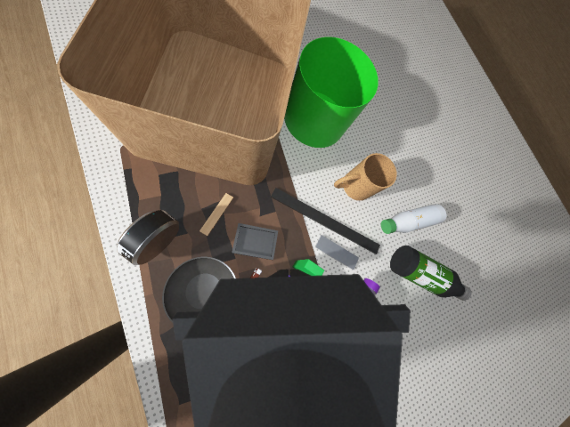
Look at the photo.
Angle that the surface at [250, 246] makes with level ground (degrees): 0
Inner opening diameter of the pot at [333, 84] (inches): 5.6
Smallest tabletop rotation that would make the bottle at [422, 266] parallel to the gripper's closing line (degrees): 28
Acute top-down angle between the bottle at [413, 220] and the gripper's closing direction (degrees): 13
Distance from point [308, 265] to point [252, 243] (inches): 4.7
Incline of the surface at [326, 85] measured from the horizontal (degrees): 90
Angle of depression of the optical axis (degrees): 72
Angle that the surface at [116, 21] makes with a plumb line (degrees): 0
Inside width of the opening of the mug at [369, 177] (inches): 2.5
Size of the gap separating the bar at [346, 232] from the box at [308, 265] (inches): 3.4
